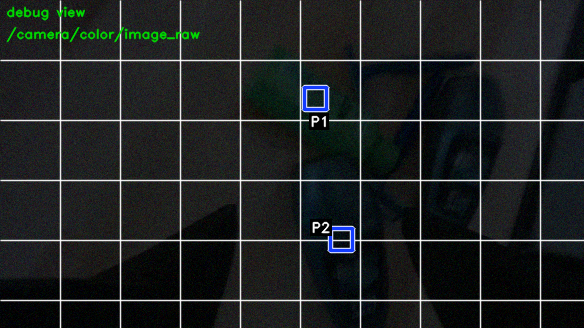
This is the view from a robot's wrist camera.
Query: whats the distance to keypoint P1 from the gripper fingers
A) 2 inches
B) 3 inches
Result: B)
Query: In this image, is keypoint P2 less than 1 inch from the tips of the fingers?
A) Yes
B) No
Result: B)
